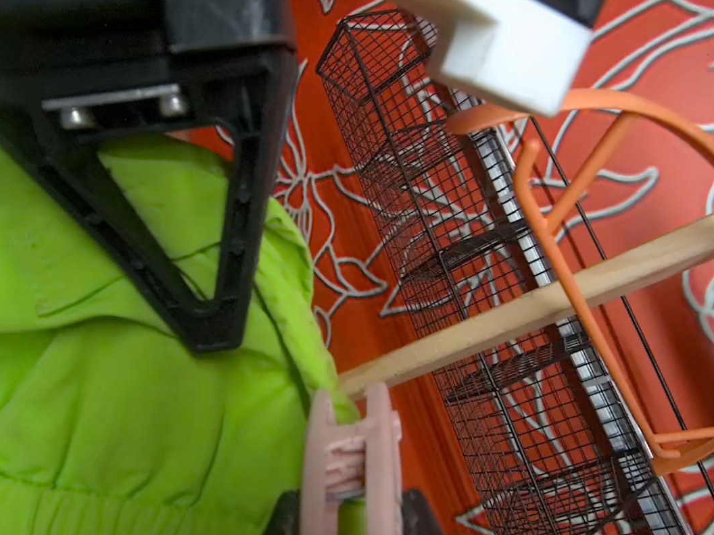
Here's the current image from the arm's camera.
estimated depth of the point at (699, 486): 43.3 cm
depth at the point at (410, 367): 31.8 cm
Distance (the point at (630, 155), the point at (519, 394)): 26.2 cm
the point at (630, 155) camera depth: 46.5 cm
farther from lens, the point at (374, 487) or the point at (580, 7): The point at (580, 7)
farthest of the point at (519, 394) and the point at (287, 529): The point at (519, 394)
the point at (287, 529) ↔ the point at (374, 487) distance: 1.7 cm
